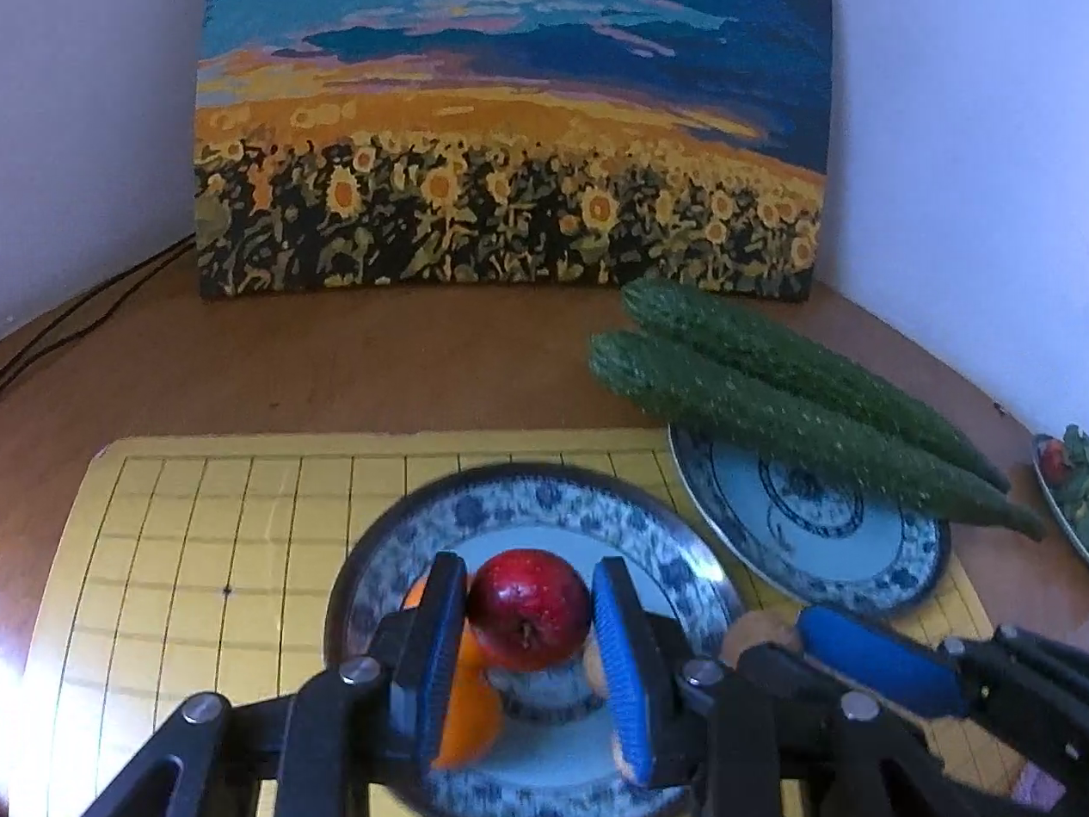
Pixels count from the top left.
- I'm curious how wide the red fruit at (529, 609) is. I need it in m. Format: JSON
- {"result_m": 0.028}
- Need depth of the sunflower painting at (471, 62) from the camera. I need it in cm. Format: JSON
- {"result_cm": 27.5}
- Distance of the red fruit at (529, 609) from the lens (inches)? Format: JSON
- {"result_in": 4.5}
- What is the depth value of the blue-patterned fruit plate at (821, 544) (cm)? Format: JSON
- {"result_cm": 21.8}
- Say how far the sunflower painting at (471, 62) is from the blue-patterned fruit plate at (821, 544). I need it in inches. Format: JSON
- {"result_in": 13.5}
